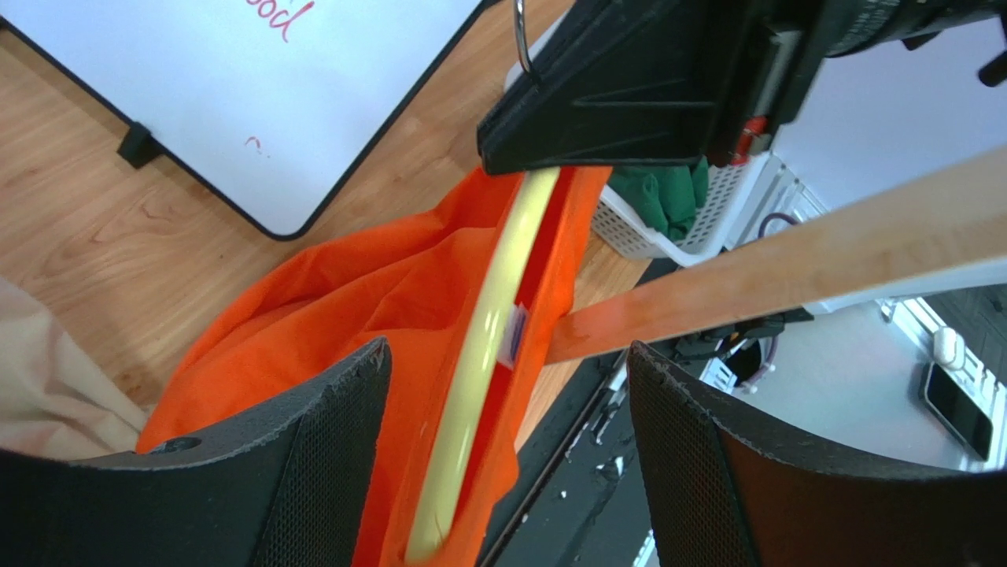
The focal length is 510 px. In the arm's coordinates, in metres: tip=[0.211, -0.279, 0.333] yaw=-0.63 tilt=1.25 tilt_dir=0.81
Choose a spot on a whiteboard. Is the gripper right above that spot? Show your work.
Whiteboard: at (263, 83)
Spot straight below the gripper: (370, 431)
Offset right in the image ≈ -0.119 m
Offset up in the image ≈ 0.248 m
Image right, in the arm's axes = (cos(yaw), sin(yaw)) = (cos(-0.63), sin(-0.63)) = (0.808, -0.589)
Image up, in the arm's axes = (-sin(yaw), cos(yaw)) = (0.589, 0.808)
Move = offset right × image right + offset up × image up = -0.119 × (0.808, -0.589) + 0.248 × (0.589, 0.808) = (0.050, 0.270) m
Goal = tip + move = (0.211, -0.279) + (0.050, 0.270) = (0.261, -0.009) m
Distance to move = √(0.050² + 0.270²) = 0.275 m
Lined up (within 0.02 m)? 0.275 ≥ 0.02, so no
